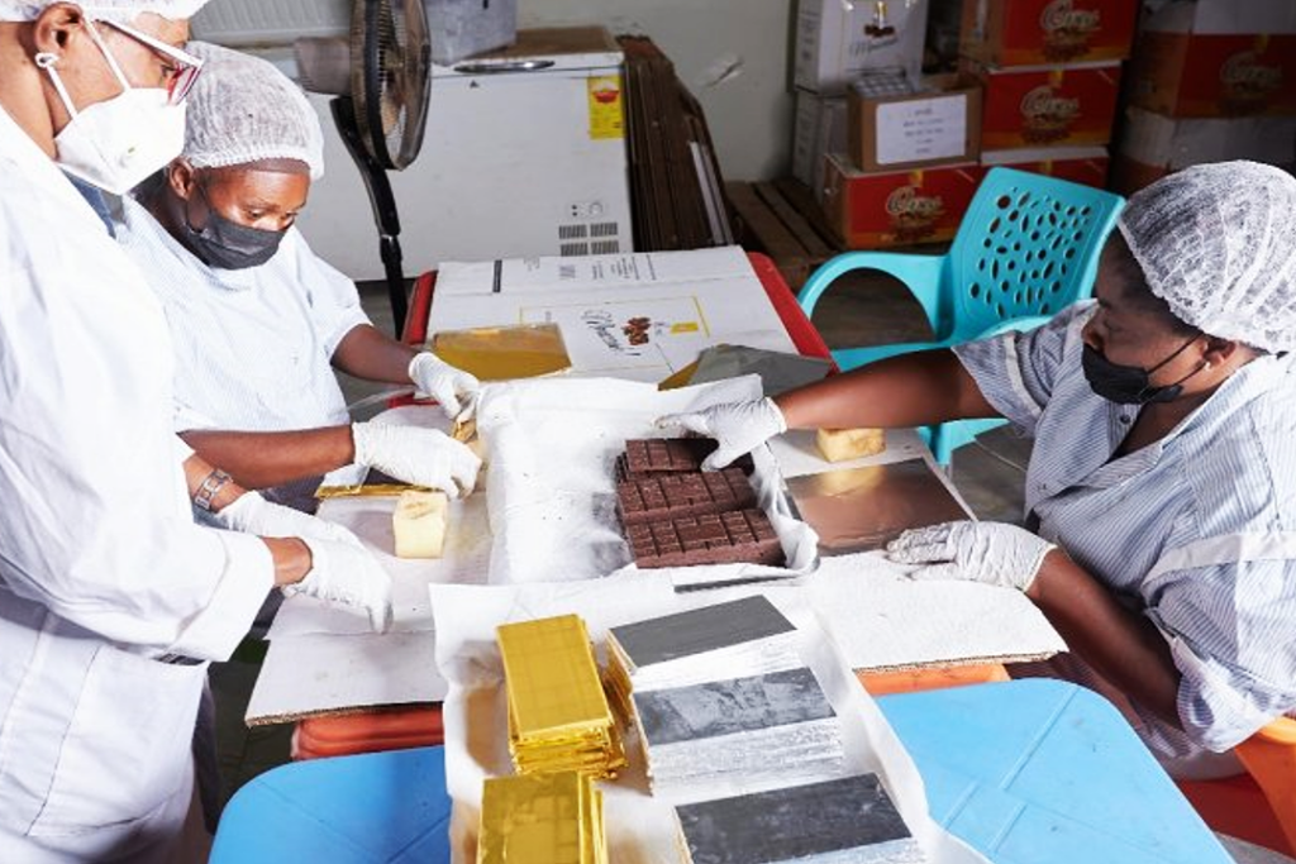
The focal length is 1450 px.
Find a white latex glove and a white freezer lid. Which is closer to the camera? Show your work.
White latex glove: pixel (972, 553), depth ≈ 168.8 cm
White freezer lid: pixel (542, 53), depth ≈ 383.0 cm
Depths: 168.8 < 383.0
Closer to the camera: white latex glove
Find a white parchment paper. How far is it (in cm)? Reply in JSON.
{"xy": [581, 480], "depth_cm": 185.9}
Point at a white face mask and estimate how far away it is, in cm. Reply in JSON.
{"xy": [117, 132], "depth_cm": 147.0}
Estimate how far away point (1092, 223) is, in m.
2.621
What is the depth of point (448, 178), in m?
3.978
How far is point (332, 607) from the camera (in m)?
1.668
